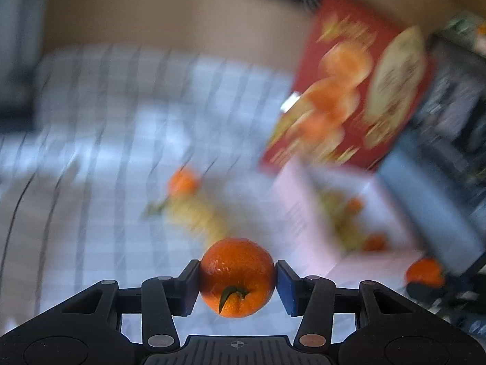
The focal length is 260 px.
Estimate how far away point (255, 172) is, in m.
0.460
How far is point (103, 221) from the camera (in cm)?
28.7
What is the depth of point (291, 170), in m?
0.399
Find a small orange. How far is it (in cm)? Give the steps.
Location: (238, 272)
Edges: (237, 238), (237, 317)
Size in the image = 317 - 238 = 79 px
Actual size ~ 4.3 cm
Distance from the camera = focal length * actual size / size in the image = 260 * 4.3 / 79 = 14.2 cm
